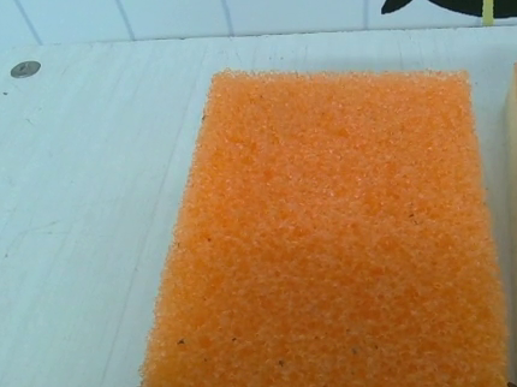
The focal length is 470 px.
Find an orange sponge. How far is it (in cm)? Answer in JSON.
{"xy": [327, 358], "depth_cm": 8.4}
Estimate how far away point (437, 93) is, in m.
0.122
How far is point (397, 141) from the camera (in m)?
0.113
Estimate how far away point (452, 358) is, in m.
0.083
